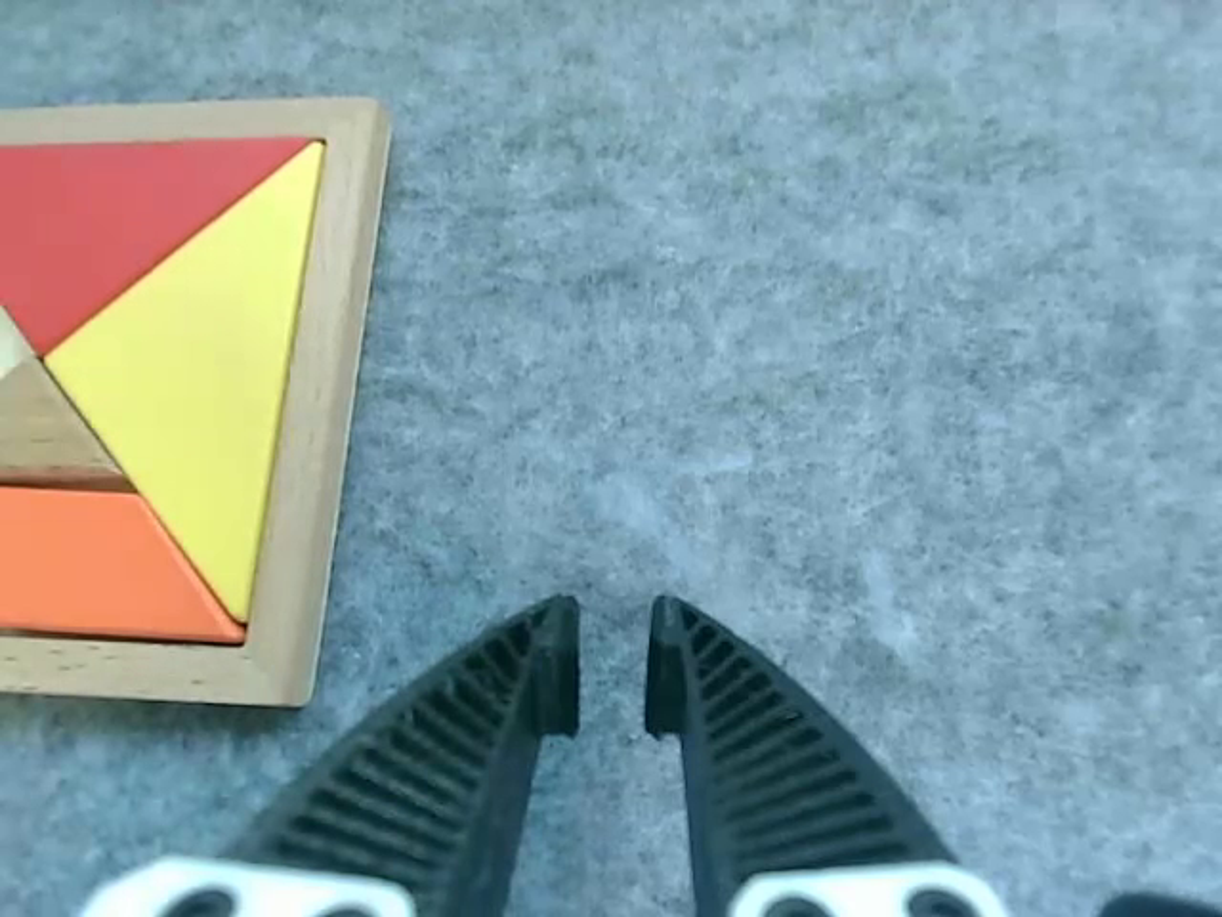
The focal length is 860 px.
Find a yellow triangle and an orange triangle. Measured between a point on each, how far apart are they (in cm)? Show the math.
Yellow triangle: pixel (176, 371), depth ≈ 16.2 cm
Orange triangle: pixel (90, 564), depth ≈ 15.2 cm
Gap in the image plane ≈ 3.6 cm
Depth gap = 16.2 − 15.2 = 1.0 cm
Total distance = √(gap in the image plane² + depth gap²) = √(3.6² + 1.0²) = 3.7 cm
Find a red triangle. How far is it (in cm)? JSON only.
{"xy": [90, 211], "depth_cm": 17.5}
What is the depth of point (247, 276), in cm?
16.7
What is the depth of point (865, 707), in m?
0.143
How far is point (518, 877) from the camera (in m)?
0.140
